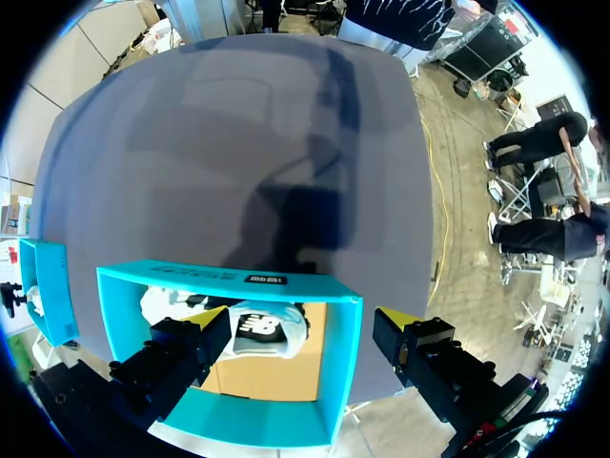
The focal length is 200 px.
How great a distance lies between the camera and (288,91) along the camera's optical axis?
0.36m

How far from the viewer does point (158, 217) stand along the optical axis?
12.55 inches

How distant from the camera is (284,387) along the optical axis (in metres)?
0.33

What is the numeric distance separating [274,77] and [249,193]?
0.28m

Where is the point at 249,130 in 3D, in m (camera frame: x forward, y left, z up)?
(0.345, 0.105, 0.199)

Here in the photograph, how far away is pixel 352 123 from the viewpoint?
0.37 m

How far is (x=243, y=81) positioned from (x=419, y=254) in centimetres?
54.4

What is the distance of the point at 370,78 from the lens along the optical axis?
0.38 m

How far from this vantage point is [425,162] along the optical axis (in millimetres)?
386

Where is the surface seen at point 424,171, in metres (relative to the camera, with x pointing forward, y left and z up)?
(0.384, -0.275, 0.141)

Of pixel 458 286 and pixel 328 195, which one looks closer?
pixel 328 195

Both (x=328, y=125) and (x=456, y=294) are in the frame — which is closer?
(x=328, y=125)

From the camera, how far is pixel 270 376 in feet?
1.07

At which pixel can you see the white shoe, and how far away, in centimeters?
[259,329], 28.5 centimeters

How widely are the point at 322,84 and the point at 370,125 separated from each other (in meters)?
0.15

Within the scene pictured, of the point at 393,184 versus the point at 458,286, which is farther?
the point at 458,286

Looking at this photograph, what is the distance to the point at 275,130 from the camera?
0.35 m

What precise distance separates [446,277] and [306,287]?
150.3cm
